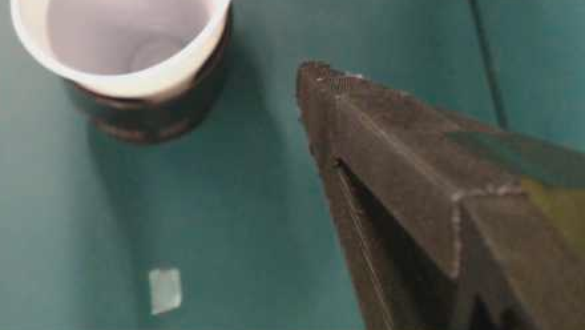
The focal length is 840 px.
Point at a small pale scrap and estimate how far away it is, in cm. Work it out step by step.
Pixel: (166, 293)
Opposite edges: (164, 269), (167, 312)
Size in pixels = √((167 − 164)² + (312 − 269)²) = 43 px
Physical size ≈ 1.7 cm
Depth = focal length × physical size / size in pixels = 840 × 1.7 / 43 = 33.2 cm
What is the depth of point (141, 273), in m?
0.342
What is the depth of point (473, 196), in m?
0.068
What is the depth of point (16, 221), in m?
0.351
